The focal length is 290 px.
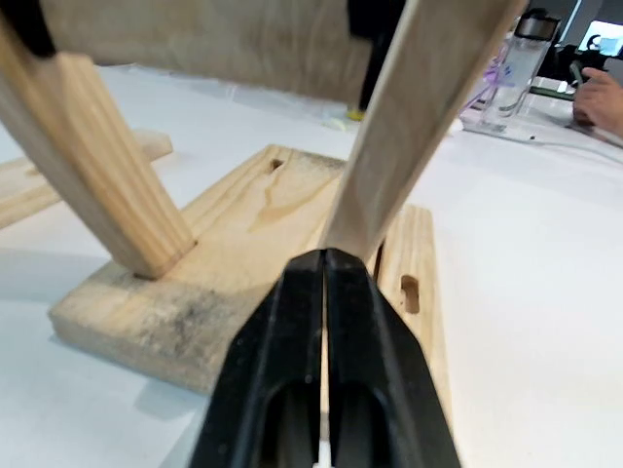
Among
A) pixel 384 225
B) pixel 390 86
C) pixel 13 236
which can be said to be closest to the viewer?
pixel 390 86

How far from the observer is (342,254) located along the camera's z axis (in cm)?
9.0

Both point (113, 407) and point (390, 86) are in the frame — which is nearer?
point (390, 86)

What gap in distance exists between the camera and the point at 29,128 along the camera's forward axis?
104mm

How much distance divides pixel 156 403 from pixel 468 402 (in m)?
0.148

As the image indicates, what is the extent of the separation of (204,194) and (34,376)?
0.141 metres

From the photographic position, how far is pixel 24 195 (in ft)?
0.722

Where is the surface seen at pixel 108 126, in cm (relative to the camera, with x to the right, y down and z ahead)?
(-8.5, -5.0, 12.1)

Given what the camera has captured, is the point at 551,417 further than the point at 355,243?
Yes

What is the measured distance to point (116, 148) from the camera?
12.5 cm

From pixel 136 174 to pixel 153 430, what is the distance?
111 millimetres

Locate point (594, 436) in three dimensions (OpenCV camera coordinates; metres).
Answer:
(0.136, 0.091, 0.140)

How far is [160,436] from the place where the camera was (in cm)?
12.2

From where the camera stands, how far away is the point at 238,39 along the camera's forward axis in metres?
0.080

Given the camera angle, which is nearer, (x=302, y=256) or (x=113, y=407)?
(x=302, y=256)

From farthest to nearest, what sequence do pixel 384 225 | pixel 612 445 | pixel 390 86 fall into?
1. pixel 612 445
2. pixel 384 225
3. pixel 390 86

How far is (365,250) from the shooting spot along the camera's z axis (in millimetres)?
113

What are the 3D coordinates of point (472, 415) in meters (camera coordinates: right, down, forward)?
(0.076, 0.081, 0.143)

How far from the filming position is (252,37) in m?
0.079

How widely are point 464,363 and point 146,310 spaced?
0.169m

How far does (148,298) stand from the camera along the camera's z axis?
144 mm

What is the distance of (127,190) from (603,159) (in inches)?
28.55

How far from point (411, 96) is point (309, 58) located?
2.9cm
